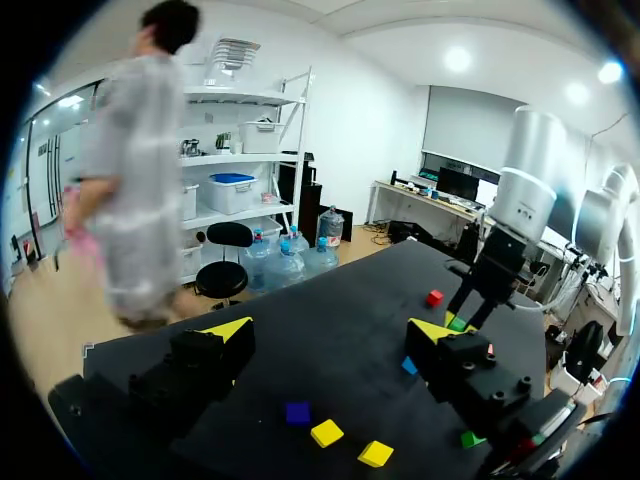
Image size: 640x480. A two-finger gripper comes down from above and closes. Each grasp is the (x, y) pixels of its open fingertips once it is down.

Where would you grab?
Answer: [[423, 294], [443, 308]]

